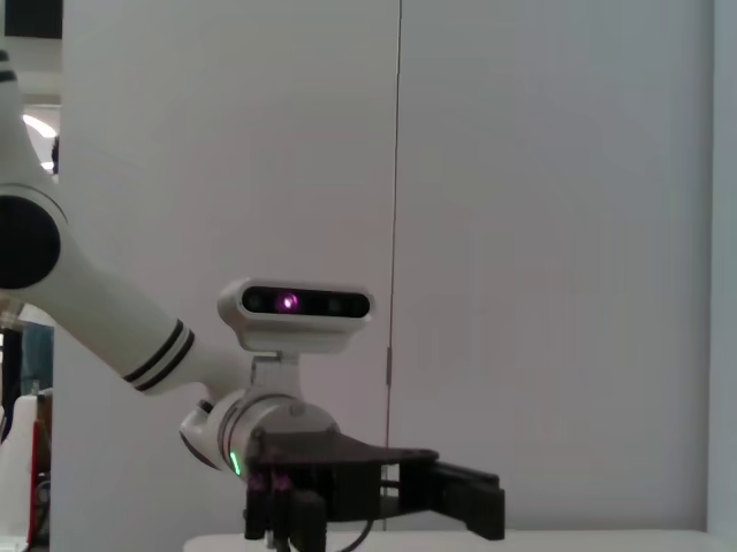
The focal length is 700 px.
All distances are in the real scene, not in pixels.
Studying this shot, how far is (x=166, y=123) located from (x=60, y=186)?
0.132 m

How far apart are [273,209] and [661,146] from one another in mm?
450

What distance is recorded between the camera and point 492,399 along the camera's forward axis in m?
0.788

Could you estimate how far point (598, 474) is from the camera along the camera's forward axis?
2.600ft

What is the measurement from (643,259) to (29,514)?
5.507ft

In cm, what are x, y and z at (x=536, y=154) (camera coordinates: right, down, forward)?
(18.2, -14.2, 79.8)

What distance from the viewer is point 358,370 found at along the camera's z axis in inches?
30.81

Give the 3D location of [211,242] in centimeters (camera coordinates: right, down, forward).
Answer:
(-18.3, -4.0, 77.3)

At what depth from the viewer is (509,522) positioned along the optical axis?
0.785 m

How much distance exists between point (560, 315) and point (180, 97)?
49.0 cm

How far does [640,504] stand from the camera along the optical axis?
2.606 feet

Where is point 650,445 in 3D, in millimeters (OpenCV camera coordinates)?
(310, 190, 797)

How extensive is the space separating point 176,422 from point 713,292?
2.024ft

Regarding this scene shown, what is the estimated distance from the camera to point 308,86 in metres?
0.783

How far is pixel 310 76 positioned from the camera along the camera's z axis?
0.783 meters

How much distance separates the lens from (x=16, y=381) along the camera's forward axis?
211.4cm

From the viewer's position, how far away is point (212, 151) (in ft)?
2.542

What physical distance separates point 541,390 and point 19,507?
5.136 feet
